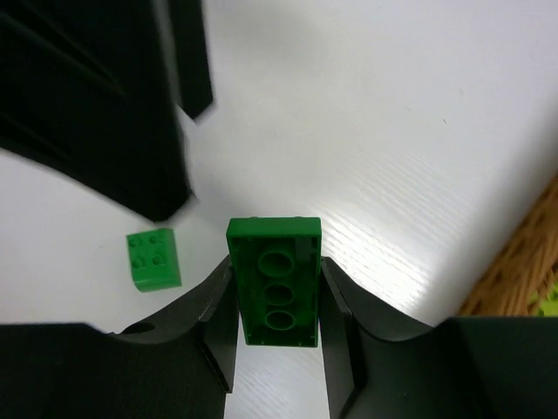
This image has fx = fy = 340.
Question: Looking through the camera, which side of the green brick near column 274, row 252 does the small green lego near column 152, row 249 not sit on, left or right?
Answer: Right.

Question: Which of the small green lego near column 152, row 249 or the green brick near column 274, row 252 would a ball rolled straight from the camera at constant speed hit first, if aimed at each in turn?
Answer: The green brick.

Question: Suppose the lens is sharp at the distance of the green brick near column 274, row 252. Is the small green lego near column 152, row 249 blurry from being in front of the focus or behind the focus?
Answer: Behind the focus.

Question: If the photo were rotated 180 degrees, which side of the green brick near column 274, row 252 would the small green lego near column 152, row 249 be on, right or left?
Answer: Right.

